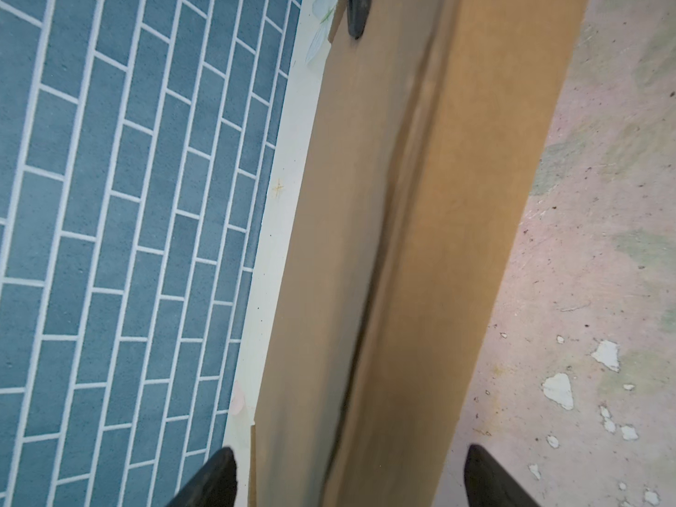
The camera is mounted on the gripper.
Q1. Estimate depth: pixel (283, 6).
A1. 60.2 cm

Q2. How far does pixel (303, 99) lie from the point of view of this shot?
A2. 52.2 cm

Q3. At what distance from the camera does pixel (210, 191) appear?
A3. 52.9 cm

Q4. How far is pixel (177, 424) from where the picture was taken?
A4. 50.9 cm

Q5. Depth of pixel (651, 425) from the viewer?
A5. 16.3 cm

